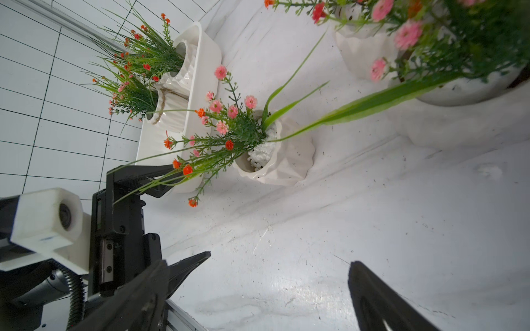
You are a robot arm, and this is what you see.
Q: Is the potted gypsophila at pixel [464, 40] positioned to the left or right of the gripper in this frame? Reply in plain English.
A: My answer: right.
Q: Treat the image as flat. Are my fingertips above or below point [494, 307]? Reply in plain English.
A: The fingertips appear above point [494, 307] in the image.
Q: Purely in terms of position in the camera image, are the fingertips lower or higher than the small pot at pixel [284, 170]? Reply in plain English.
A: In the camera image, the fingertips appear lower than the small pot at pixel [284, 170].
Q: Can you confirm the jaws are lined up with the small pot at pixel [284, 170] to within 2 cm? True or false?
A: false
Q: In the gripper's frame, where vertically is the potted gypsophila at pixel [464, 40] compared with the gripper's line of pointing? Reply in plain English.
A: Around 9.9 cm up, I think.
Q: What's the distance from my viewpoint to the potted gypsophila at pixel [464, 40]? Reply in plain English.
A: The potted gypsophila at pixel [464, 40] sits about 9.3 cm away.
